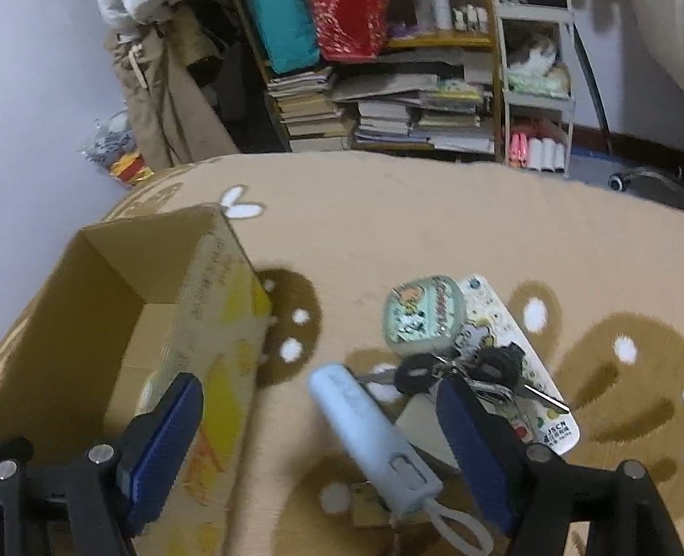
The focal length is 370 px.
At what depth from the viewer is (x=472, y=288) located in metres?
0.26

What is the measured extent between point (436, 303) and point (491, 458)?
6.52 inches

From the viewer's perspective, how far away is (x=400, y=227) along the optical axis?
0.33 metres

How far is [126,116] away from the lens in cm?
102.7

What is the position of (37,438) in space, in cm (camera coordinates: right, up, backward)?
(-22.1, -11.9, -17.9)

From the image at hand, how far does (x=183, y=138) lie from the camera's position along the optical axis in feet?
3.52

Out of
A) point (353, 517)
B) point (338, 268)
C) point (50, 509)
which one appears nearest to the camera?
point (50, 509)

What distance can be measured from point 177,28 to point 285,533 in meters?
1.21

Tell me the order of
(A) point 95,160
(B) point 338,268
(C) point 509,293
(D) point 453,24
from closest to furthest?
(C) point 509,293, (B) point 338,268, (D) point 453,24, (A) point 95,160

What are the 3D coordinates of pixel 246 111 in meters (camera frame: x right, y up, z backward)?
(-0.329, 0.585, -1.161)

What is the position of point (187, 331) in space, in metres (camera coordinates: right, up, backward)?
(-0.078, -0.027, -0.173)

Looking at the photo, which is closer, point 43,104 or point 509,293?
point 509,293

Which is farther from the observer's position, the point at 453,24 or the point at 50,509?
the point at 453,24

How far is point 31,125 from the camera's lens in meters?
0.80

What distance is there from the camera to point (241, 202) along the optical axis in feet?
1.36

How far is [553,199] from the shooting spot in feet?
1.04

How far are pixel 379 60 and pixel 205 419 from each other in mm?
991

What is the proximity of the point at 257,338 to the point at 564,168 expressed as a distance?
983 mm

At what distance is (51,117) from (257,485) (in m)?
1.31

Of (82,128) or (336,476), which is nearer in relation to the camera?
(336,476)

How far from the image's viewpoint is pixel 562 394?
7.87 inches

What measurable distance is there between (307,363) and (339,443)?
66 mm

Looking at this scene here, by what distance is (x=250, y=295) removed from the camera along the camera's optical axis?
0.26m
